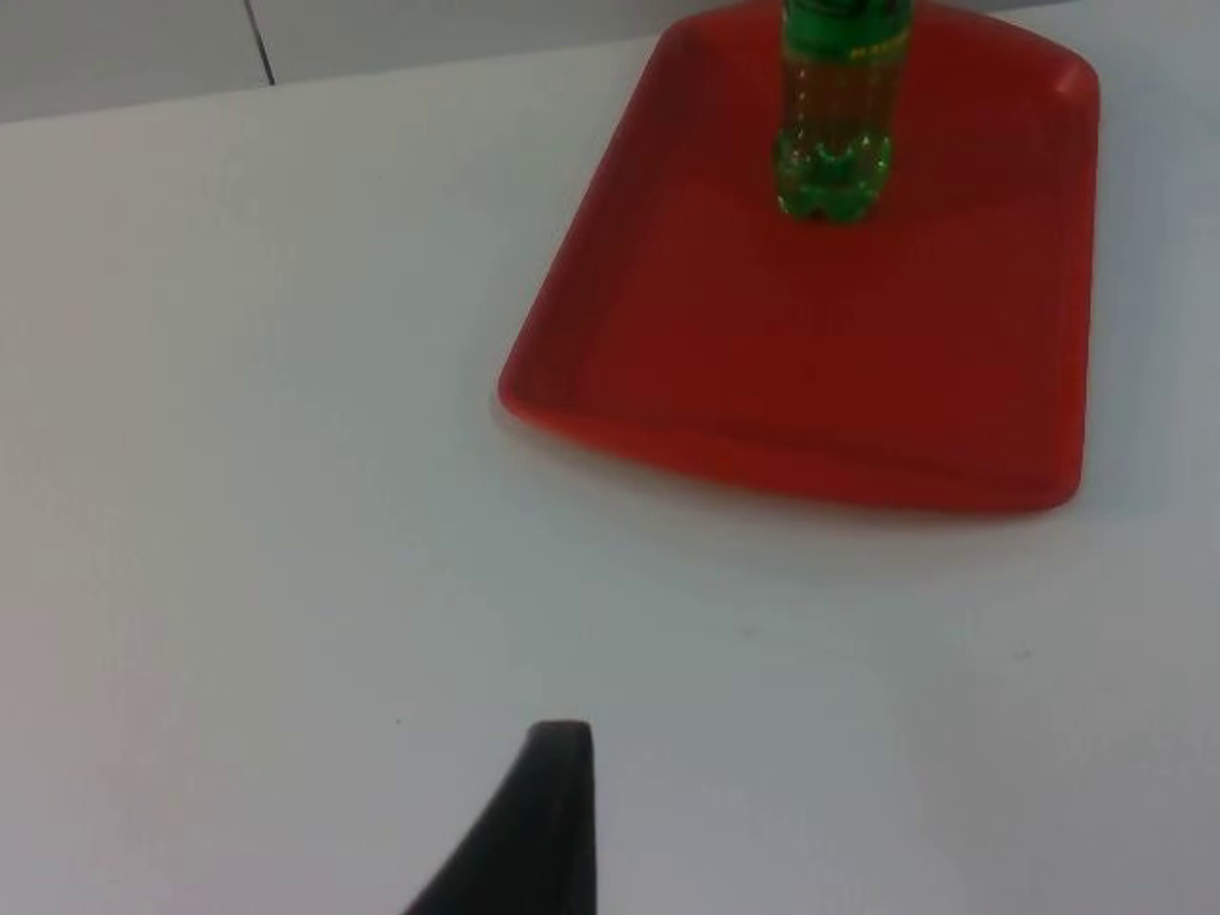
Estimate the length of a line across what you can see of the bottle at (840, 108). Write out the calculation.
Physical size ≈ 5.1 cm
Opposite edges: (785, 105), (891, 112)
Size in pixels = √((891 − 785)² + (112 − 105)²) = 106 px
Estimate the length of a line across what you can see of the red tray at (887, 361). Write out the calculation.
Physical size ≈ 25.6 cm
Opposite edges: (570, 230), (1091, 268)
Size in pixels = √((1091 − 570)² + (268 − 230)²) = 522 px
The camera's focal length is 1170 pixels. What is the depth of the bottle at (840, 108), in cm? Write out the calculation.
Distance = focal length × physical size ÷ size in pixels = 1170 × 5.1 ÷ 106 = 56.3 cm
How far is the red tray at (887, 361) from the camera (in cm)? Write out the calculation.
Distance = focal length × physical size ÷ size in pixels = 1170 × 25.6 ÷ 522 = 57.4 cm
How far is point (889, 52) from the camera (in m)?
0.535
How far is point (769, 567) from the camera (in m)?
0.477
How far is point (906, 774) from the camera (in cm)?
41.7
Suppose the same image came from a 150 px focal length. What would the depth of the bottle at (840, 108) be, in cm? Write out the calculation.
Distance = focal length × physical size ÷ size in pixels = 150 × 5.1 ÷ 106 = 7.2 cm
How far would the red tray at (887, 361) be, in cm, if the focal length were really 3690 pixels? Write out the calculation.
Distance = focal length × physical size ÷ size in pixels = 3690 × 25.6 ÷ 522 = 181.0 cm
